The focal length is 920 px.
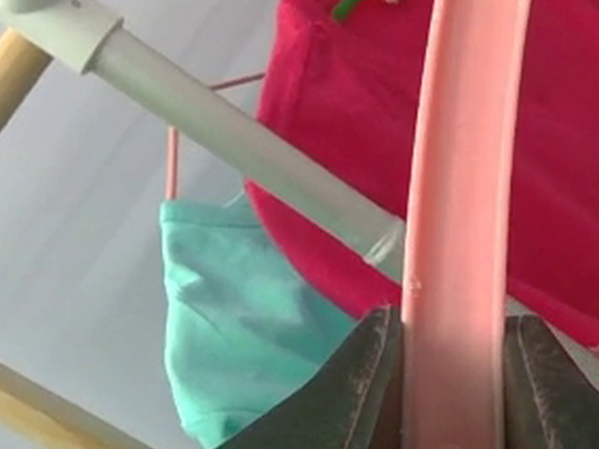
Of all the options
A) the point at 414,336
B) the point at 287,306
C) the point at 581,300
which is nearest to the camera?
the point at 414,336

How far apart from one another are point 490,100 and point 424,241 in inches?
0.94

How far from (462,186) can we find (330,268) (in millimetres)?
295

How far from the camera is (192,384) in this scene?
366 mm

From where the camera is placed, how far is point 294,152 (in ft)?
1.21

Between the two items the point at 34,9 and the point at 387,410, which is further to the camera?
the point at 34,9

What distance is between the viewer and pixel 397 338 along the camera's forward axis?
0.415 ft

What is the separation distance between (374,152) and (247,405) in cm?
16.2

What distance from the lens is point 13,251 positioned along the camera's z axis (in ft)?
2.18

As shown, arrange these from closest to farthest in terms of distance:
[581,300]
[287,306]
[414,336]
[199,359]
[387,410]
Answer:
1. [387,410]
2. [414,336]
3. [199,359]
4. [287,306]
5. [581,300]

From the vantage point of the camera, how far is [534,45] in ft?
1.89

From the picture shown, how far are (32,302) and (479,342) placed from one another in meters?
0.58

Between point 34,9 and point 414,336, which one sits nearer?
point 414,336

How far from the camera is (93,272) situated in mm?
672

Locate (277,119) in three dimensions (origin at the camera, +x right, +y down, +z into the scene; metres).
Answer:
(-0.009, -0.052, 0.460)

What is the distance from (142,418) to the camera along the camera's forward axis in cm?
68.0

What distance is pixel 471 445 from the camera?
0.12 m

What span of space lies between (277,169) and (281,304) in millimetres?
80

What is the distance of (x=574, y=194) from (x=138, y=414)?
0.35m

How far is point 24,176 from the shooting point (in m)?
0.66

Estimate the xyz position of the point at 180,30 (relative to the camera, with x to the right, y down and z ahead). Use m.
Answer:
(-0.079, -0.135, 0.662)

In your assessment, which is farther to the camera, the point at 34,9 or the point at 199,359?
the point at 199,359

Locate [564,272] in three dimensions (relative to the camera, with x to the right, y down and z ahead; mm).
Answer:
(151, 28, 503)
